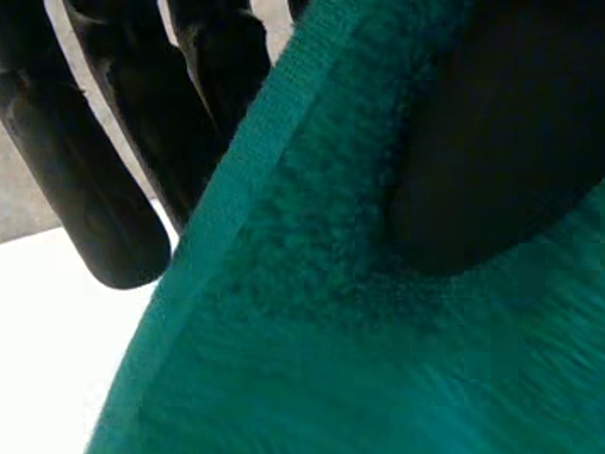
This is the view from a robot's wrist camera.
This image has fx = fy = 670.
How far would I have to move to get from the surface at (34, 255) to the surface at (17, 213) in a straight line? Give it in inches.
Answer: Roughly 3.3 inches.
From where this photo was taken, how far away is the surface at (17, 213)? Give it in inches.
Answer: Roughly 23.5 inches.
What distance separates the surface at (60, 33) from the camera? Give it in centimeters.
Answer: Roughly 60.2 centimeters.
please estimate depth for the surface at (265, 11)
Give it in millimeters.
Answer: Roughly 732 millimeters.
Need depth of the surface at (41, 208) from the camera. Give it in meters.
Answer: Roughly 0.609 meters.
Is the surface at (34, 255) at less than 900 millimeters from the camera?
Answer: Yep.
